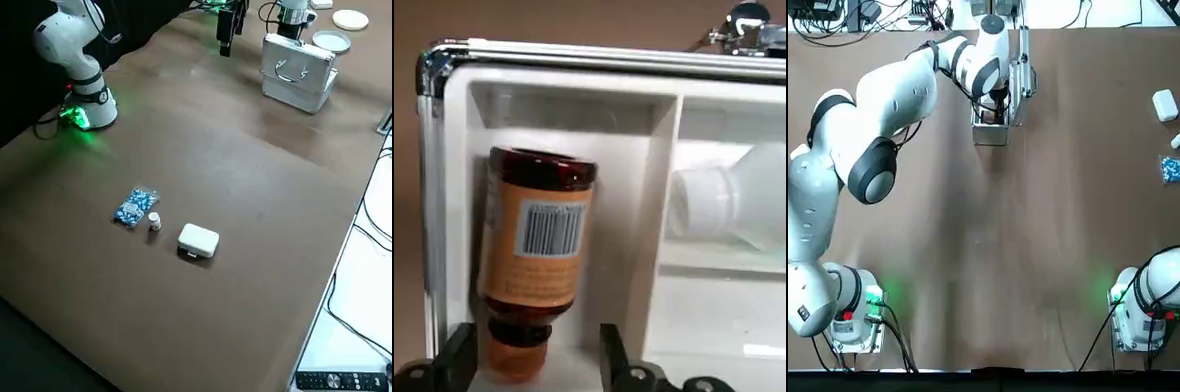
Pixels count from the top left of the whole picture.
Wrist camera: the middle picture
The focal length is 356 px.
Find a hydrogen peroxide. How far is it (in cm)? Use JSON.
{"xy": [770, 196], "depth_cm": 13.5}
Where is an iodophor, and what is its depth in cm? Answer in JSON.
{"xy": [536, 248], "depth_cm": 13.3}
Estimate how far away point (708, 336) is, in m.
0.19
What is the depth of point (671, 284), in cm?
18.6
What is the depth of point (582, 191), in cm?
13.1
